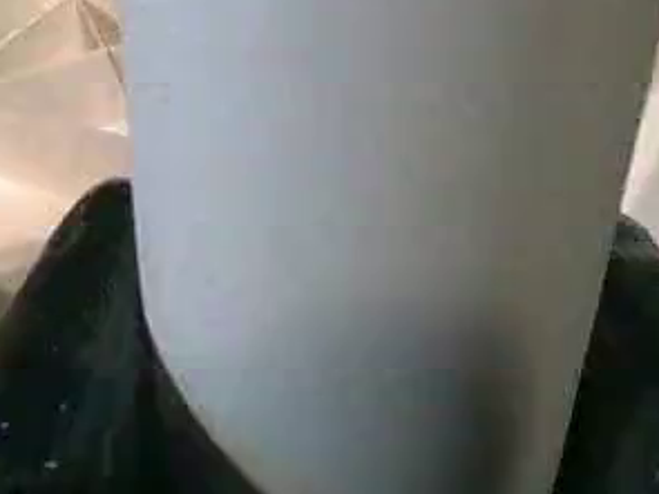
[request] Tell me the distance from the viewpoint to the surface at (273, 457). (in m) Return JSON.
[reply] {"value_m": 0.067}
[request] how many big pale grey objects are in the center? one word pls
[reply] One
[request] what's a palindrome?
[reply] It's a word or phrase that reads the same forwards and backwards, like "level".
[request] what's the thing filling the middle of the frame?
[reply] A smooth, pale grey surface with a rounded lower-left edge
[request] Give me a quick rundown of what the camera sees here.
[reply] A smooth, pale grey object takes up most of the view, with a soft dark shadow toward its lower right. Dark shapes with a few light specks sit on either side of it, and a bright, creased, peach-toned material shows at the upper left. The image is blurry, so it's hard to say exactly what the objects are.
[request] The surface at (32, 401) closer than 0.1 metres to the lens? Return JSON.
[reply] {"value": true}
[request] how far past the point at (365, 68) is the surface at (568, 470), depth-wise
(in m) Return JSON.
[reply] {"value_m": 0.028}
